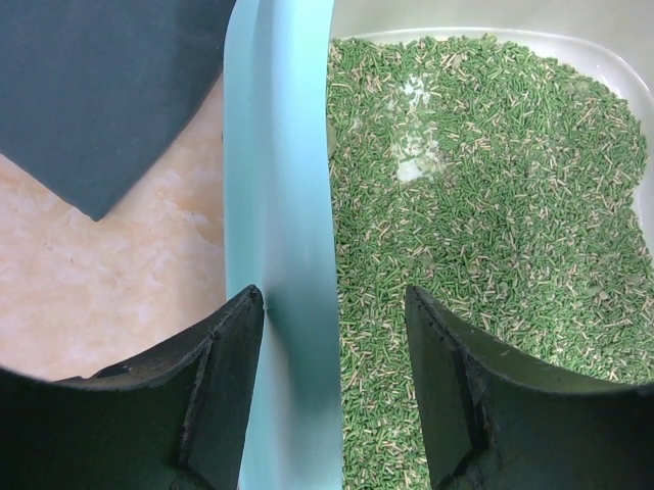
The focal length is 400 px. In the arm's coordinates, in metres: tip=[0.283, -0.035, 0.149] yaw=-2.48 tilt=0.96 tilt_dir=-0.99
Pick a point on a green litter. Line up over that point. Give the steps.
Green litter: pixel (486, 168)
Spot straight below the gripper: (334, 296)
Error right in the image: about 0.123 m
Error up in the image: about 0.087 m
Image right, in the arm's axes = (cos(yaw), sin(yaw)) = (cos(-2.48), sin(-2.48)) = (-0.789, -0.614)
Image up, in the arm's axes = (-sin(yaw), cos(yaw)) = (0.614, -0.789)
Move = error right * image right + error up * image up = 0.123 * (-0.789, -0.614) + 0.087 * (0.614, -0.789) = (-0.044, -0.144) m
Goal = tip + move = (0.283, -0.035) + (-0.044, -0.144) = (0.239, -0.179) m
Distance to move = sqrt((-0.044)^2 + (-0.144)^2) = 0.151 m
Lined up already (within 0.02 m)? 0.151 >= 0.02, so no
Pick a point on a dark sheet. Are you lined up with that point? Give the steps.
Dark sheet: pixel (105, 79)
Spot straight below the gripper: (334, 296)
Error right in the image: about -0.129 m
Error up in the image: about 0.127 m
Image right, in the arm's axes = (cos(yaw), sin(yaw)) = (cos(-2.48), sin(-2.48)) = (-0.789, -0.614)
Image up, in the arm's axes = (-sin(yaw), cos(yaw)) = (0.614, -0.789)
Move = error right * image right + error up * image up = -0.129 * (-0.789, -0.614) + 0.127 * (0.614, -0.789) = (0.180, -0.021) m
Goal = tip + move = (0.283, -0.035) + (0.180, -0.021) = (0.463, -0.056) m
Distance to move = sqrt(0.180^2 + (-0.021)^2) = 0.181 m
Lined up (within 0.02 m)? 0.181 >= 0.02, so no
